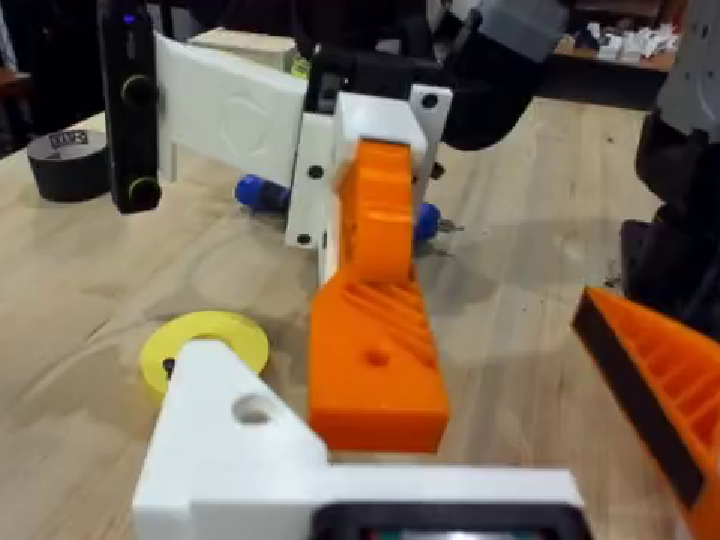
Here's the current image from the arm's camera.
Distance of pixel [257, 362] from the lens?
14.7 in

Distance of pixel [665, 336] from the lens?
7.2 in

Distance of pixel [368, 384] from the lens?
5.9 in

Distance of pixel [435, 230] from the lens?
20.4 in

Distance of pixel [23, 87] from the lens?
49.6 in

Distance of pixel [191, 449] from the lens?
4.8 in

